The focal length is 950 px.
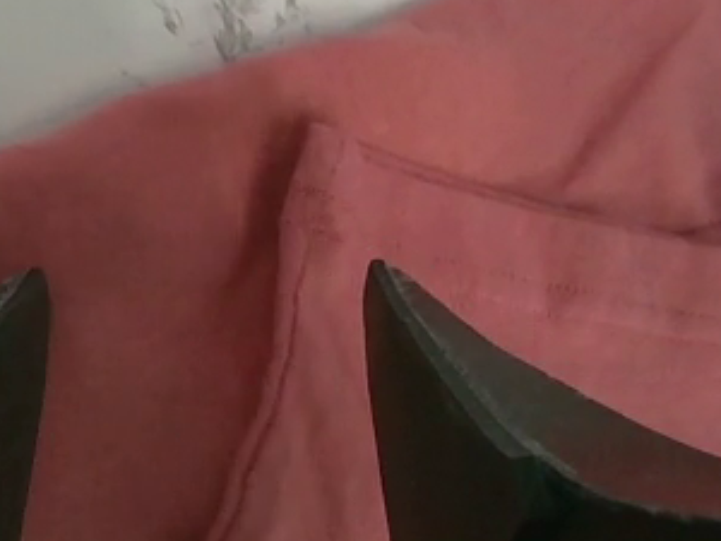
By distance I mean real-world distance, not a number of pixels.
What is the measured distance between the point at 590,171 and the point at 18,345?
144 millimetres

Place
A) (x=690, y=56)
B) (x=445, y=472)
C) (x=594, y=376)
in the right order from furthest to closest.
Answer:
(x=690, y=56) → (x=594, y=376) → (x=445, y=472)

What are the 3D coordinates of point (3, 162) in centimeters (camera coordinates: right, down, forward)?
(-5.8, -1.7, 14.5)

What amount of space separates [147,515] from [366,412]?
0.137 feet

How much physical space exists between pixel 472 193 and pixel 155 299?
7.4 cm

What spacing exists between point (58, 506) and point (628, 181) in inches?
5.73

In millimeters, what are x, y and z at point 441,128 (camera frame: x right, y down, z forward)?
(16, -30, 198)

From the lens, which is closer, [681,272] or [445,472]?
[445,472]

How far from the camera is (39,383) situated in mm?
132

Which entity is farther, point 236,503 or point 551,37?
point 551,37

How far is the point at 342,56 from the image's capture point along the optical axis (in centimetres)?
18.2

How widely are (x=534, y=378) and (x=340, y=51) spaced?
3.85 inches

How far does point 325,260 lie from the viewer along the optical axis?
17.2 centimetres

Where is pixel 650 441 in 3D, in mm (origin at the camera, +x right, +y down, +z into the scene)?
(25, 14, 88)

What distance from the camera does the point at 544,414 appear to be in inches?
3.65

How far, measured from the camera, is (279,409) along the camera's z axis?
16.1cm

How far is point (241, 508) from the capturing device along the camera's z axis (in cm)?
15.2

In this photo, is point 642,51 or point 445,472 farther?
point 642,51

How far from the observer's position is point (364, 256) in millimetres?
179

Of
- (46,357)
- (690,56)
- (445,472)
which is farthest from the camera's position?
(690,56)

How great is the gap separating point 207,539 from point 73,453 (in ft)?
0.084

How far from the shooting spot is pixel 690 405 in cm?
22.8

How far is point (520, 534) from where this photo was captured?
0.077 meters
